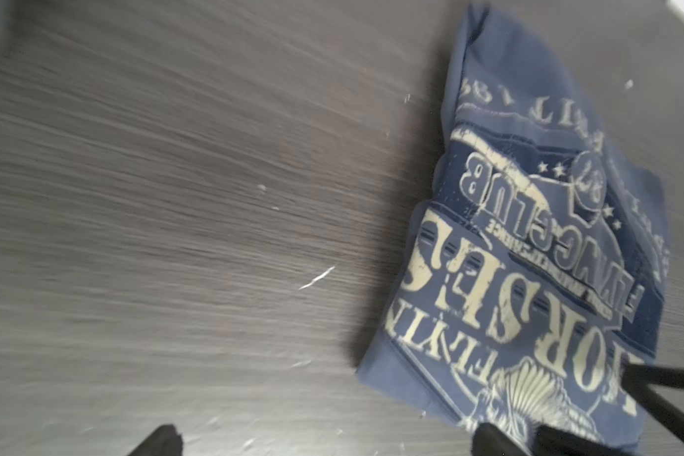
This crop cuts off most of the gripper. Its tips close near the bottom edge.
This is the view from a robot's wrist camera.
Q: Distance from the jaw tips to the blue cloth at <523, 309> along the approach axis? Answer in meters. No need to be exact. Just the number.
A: 0.10
